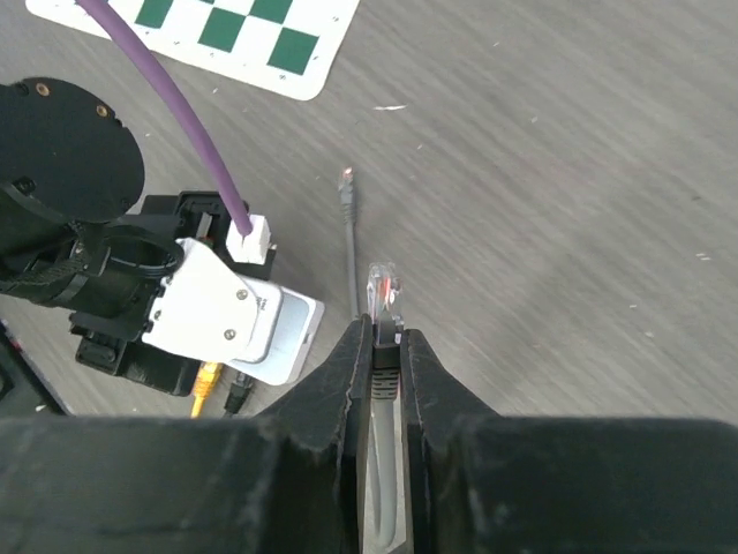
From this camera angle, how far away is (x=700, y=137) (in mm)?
337

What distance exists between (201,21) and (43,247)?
0.31m

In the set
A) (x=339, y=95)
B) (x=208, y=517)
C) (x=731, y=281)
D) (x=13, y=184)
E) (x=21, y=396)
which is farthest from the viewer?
(x=21, y=396)

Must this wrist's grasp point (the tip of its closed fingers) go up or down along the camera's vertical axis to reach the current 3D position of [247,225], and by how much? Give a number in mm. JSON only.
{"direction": "up", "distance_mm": 40}

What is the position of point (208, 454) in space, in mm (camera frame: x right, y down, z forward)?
(-10, 11, 33)

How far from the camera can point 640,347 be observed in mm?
331

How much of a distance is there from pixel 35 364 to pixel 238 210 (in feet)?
1.17

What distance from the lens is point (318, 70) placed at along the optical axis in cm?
41.8

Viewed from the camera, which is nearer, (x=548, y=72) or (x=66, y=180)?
(x=66, y=180)

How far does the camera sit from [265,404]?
0.40 m

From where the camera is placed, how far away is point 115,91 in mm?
471

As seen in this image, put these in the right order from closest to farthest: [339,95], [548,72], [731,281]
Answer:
1. [731,281]
2. [548,72]
3. [339,95]

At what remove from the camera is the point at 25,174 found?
0.17 m

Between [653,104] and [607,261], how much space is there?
120 millimetres

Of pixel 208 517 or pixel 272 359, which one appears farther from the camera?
pixel 272 359

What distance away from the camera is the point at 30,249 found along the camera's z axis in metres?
0.22

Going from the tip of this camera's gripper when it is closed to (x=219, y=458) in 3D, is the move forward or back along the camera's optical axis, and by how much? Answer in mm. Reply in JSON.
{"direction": "back", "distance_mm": 117}

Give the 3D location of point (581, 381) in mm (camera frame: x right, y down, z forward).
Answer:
(149, 73, 339)

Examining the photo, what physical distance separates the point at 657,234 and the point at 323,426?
0.34 m

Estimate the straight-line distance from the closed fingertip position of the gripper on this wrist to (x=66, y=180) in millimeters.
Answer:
132

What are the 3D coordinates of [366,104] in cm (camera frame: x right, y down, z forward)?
(-0.2, -14.0, 40.5)

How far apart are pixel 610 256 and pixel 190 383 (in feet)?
0.95

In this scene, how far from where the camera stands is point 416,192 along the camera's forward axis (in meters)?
0.39

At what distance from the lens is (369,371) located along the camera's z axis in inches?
4.38

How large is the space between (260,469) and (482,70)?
40.2 centimetres

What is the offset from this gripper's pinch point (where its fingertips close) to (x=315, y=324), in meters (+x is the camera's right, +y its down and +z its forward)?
(-0.046, 0.019, 0.236)
